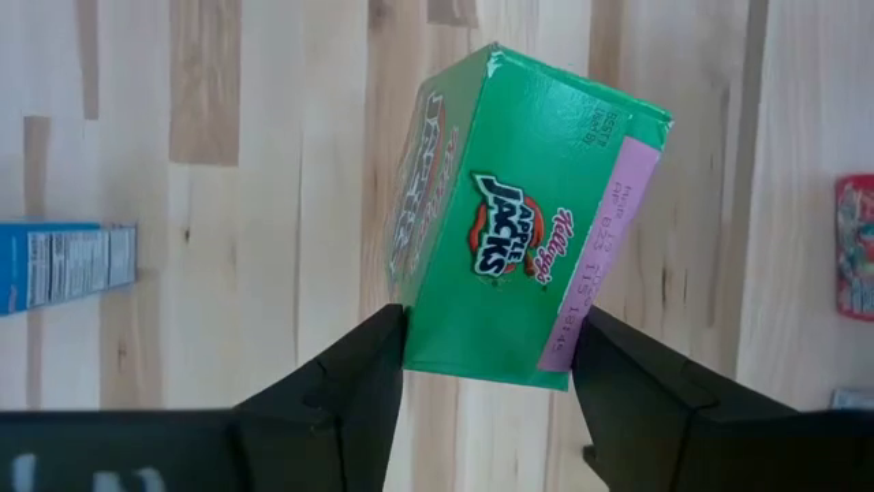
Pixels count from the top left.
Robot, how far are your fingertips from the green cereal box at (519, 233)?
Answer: ~1.0 inches.
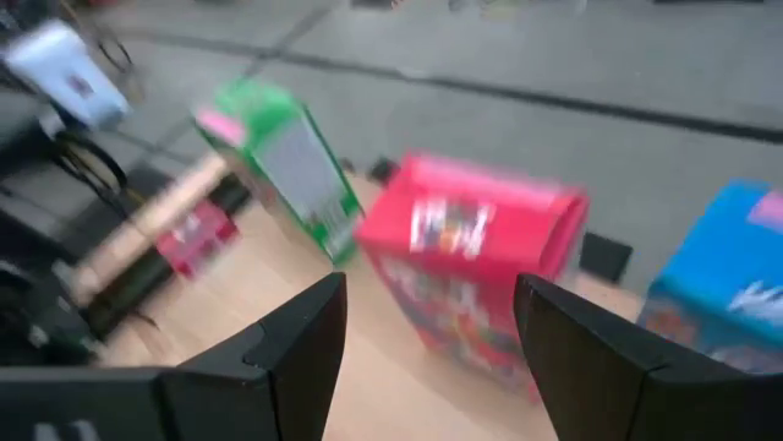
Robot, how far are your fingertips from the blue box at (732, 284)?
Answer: ~3.0 inches.
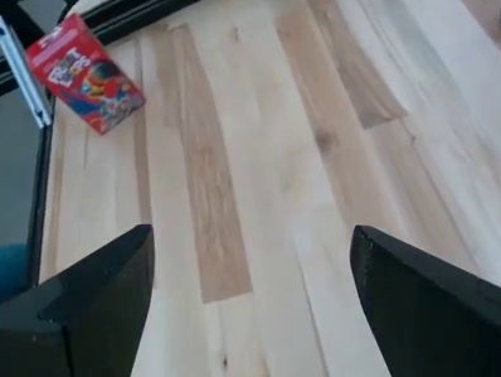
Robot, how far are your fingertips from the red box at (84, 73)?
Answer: ~15.1 inches.
